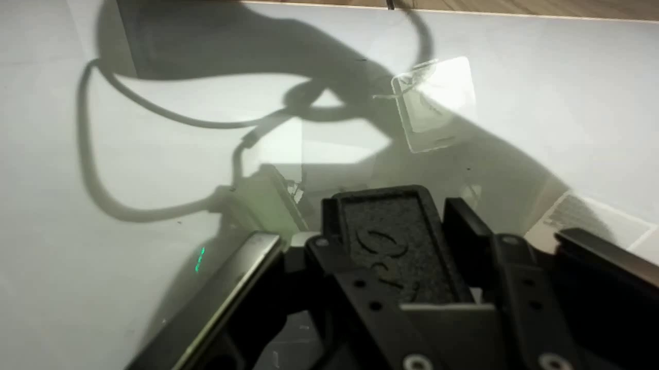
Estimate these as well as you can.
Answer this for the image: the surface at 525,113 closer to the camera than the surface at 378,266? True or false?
False.

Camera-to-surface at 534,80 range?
57.3 centimeters.

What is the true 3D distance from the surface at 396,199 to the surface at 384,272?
4.0 centimeters.

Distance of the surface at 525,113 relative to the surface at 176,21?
52.3 centimeters.

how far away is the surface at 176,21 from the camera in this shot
56.2 centimeters.

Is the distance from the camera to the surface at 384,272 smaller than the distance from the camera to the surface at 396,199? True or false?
True.

